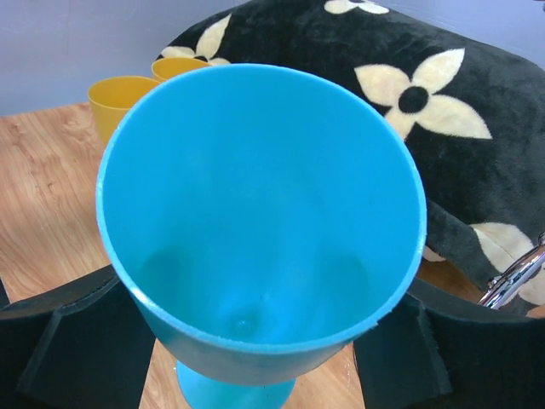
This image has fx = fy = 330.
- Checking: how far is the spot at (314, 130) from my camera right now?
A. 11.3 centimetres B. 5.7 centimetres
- A. 11.3 centimetres
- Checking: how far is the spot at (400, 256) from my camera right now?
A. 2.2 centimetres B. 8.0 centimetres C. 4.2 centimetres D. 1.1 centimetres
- B. 8.0 centimetres
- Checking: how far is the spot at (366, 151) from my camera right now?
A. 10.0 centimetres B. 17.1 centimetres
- A. 10.0 centimetres
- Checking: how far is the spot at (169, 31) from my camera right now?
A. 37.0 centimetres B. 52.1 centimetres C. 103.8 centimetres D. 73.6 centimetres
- D. 73.6 centimetres
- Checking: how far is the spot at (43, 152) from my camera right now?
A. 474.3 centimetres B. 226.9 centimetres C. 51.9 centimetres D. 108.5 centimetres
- C. 51.9 centimetres
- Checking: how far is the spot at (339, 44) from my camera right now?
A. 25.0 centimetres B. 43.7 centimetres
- B. 43.7 centimetres
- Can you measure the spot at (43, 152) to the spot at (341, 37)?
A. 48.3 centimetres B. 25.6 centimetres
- A. 48.3 centimetres
